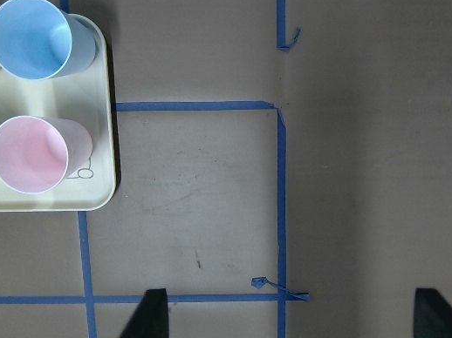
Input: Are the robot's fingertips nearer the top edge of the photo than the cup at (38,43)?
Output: No
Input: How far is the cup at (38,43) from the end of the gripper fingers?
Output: About 414 millimeters
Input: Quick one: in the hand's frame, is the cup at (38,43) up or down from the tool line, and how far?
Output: 143 millimeters up
